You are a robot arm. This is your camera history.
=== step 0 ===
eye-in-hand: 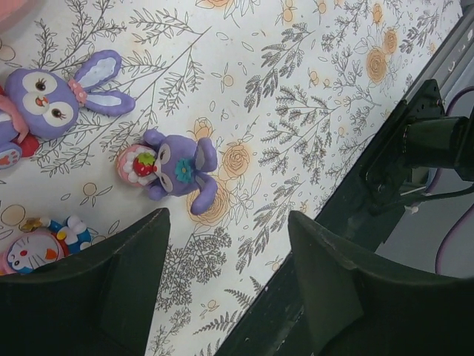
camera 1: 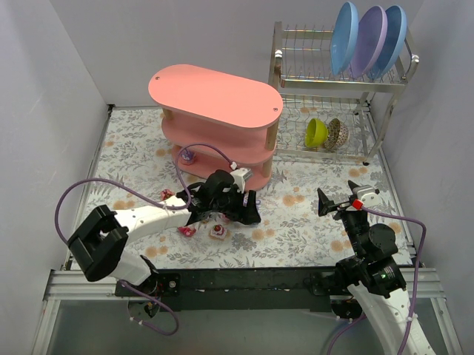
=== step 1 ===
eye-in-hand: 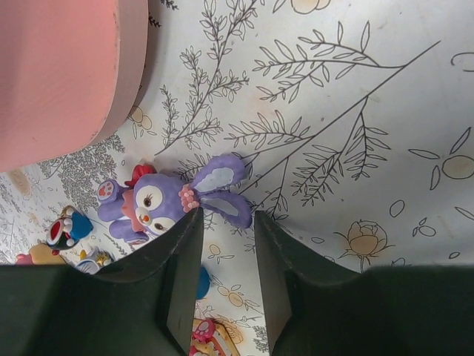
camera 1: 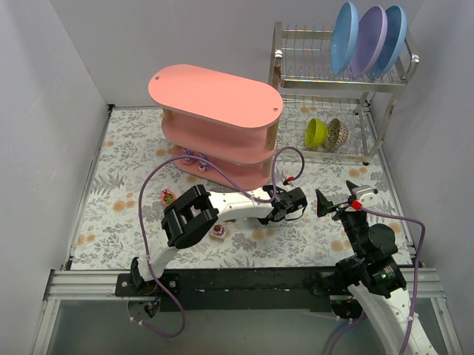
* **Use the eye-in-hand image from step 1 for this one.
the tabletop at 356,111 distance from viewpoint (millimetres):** 105
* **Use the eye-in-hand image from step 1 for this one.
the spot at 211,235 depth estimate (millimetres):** 179
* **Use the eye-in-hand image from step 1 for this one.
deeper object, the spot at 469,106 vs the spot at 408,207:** spot at 408,207
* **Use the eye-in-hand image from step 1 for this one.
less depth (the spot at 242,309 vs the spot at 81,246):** spot at 242,309
